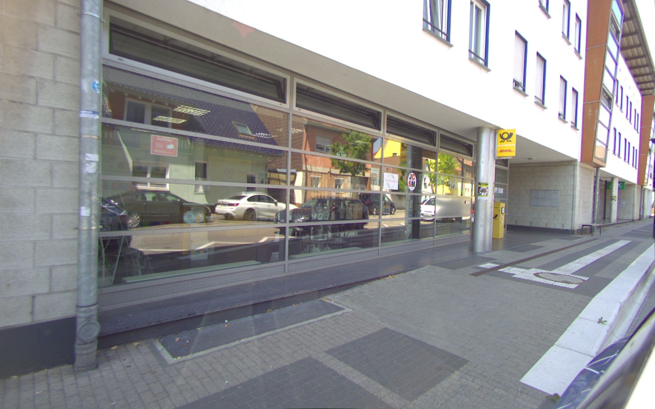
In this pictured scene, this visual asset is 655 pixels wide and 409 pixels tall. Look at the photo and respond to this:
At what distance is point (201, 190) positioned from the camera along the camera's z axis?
11049mm

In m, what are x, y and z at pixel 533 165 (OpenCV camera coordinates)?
(9.42, -1.51, 15.17)

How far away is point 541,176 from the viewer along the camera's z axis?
14927 millimetres

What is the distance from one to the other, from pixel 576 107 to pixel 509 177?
3.71m

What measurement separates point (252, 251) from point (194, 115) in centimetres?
321

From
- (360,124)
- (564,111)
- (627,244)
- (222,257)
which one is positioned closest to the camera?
(360,124)

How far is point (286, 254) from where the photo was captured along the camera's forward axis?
24.9 ft

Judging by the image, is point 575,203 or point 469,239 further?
point 575,203

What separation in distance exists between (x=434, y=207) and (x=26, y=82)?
8.20 m

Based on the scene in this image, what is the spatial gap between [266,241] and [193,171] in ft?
15.0

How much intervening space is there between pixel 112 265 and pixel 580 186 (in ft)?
54.8

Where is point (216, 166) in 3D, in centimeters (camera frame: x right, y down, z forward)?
(-342, -104, 1084)

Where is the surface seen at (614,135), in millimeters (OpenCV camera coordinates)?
(16110, -3488, 18732)

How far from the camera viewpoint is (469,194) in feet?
34.7

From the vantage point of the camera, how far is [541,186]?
588 inches

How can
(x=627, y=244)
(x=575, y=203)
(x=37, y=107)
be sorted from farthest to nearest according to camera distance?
(x=575, y=203), (x=627, y=244), (x=37, y=107)

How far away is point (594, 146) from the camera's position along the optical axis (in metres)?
13.7

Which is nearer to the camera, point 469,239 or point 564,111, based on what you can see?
point 469,239

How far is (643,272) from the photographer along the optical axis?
6.44m

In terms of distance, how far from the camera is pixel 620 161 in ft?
65.8

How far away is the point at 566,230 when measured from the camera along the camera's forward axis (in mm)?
14223

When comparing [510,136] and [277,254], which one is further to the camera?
[510,136]

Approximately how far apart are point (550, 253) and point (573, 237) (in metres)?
5.40
